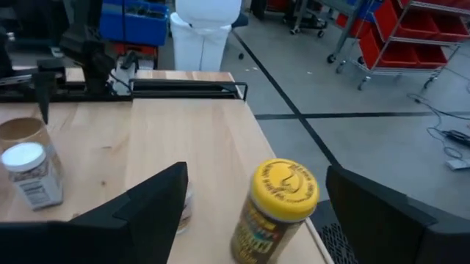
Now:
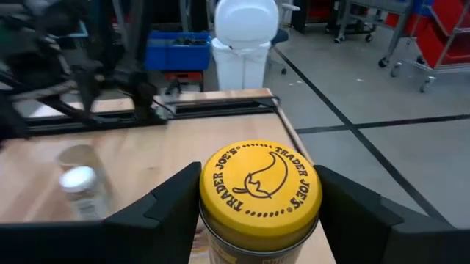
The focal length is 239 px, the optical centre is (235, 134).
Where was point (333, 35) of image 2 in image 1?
[289, 26]
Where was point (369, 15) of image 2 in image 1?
[323, 12]
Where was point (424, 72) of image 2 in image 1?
[363, 72]
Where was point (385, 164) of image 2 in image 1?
[326, 152]
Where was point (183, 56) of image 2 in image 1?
[136, 28]
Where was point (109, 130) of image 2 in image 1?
[53, 102]
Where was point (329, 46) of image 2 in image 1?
[285, 36]
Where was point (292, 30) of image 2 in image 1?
[251, 15]
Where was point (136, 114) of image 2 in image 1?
[86, 87]
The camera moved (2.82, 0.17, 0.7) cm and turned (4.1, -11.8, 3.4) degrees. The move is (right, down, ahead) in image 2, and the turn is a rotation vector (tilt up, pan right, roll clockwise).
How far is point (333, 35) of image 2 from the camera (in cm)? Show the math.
In image 1: (289, 26)
Lens distortion: small
Corrected for the turn = (289, 26) rotated by (-4.1, 11.8, -3.4) degrees = (335, 35)
Shift in x = 335 - 333 = 2 px, too small to triangulate
Depth ≈ 415.8 cm
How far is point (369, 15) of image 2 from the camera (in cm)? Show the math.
In image 1: (323, 12)
Lens distortion: small
Corrected for the turn = (323, 12) rotated by (-4.1, 11.8, -3.4) degrees = (372, 15)
Shift in x = 372 - 369 = 3 px, too small to triangulate
Depth ≈ 355.9 cm
